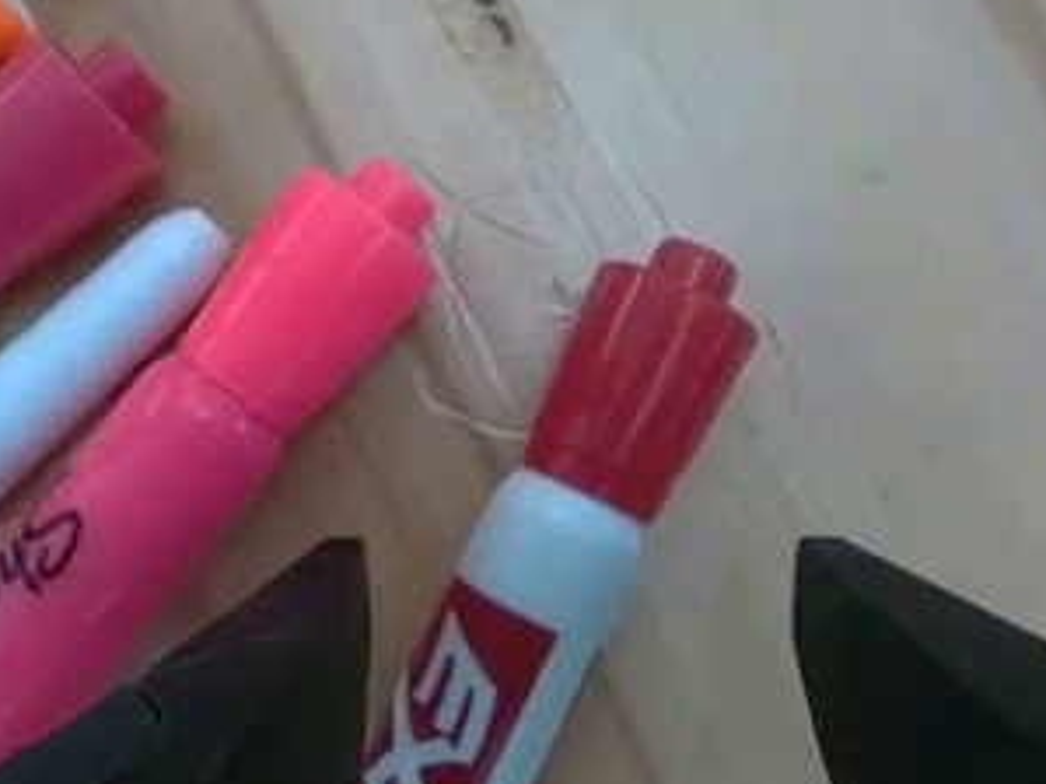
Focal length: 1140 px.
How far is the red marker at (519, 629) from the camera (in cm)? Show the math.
True size ≈ 1.7 cm
Endpoints: (444, 593), (592, 665)
Size in pixels = sqrt((592 - 444)^2 + (665 - 593)^2) = 165 px
Depth = focal length * true size / size in pixels = 1140 * 1.7 / 165 = 11.7 cm
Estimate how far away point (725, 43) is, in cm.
13.2
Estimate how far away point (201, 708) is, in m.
0.071
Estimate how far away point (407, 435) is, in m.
0.128
